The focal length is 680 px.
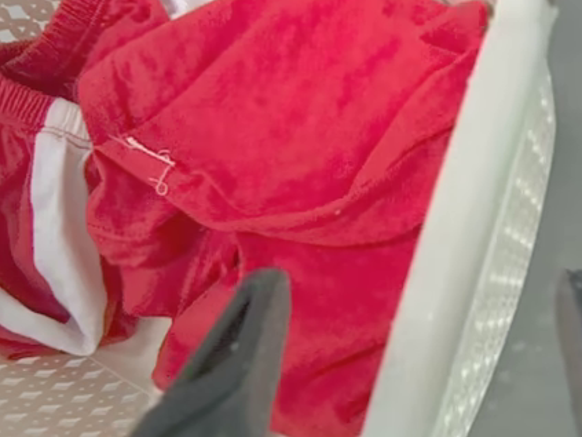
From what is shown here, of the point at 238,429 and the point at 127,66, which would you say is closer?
the point at 238,429

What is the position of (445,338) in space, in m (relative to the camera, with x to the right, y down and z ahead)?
(0.029, 0.023, 0.126)

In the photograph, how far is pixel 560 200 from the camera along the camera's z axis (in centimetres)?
25.6

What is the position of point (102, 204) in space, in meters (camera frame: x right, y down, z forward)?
(-0.077, -0.005, 0.296)

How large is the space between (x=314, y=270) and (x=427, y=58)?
8.8cm

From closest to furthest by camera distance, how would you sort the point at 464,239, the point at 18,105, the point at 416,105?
the point at 464,239 → the point at 416,105 → the point at 18,105

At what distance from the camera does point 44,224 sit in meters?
0.308

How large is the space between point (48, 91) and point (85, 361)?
0.124 meters

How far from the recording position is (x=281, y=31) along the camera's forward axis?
27.3 cm

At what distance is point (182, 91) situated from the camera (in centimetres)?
29.0

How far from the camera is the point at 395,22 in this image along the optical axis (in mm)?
245

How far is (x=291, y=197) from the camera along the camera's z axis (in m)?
0.258

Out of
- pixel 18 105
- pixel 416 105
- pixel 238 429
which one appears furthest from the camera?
pixel 18 105

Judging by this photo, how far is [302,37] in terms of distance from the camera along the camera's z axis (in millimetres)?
268

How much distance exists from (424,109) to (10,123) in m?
0.177

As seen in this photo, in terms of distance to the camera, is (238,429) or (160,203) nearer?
(238,429)

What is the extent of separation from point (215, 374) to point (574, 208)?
0.662 feet

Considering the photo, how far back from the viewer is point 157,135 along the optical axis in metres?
0.290

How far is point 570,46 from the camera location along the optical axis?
26.3 centimetres

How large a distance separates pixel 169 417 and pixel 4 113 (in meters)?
0.249

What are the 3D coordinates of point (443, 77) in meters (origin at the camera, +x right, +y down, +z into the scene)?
(0.052, -0.048, 0.226)

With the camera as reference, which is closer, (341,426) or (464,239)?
(464,239)

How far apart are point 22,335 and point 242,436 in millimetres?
262
